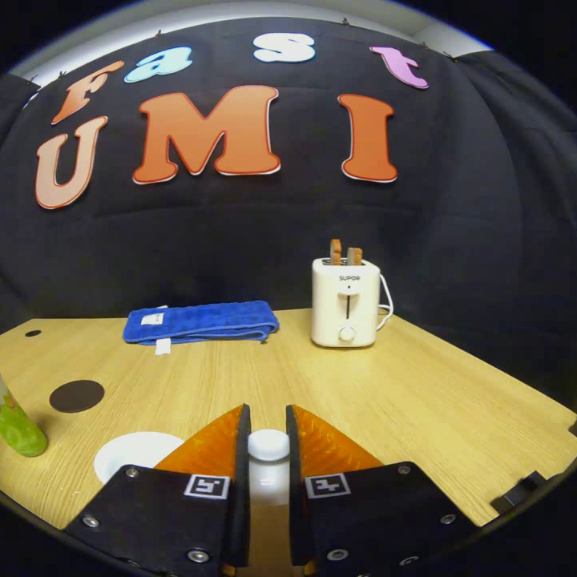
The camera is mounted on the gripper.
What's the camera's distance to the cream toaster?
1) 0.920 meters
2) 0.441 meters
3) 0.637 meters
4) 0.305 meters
2) 0.441 meters
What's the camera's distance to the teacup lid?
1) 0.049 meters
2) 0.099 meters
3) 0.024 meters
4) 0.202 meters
2) 0.099 meters
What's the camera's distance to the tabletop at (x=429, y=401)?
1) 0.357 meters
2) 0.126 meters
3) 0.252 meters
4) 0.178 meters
3) 0.252 meters
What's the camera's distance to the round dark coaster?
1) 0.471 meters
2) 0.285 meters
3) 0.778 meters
2) 0.285 meters
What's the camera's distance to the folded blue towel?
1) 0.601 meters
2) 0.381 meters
1) 0.601 meters
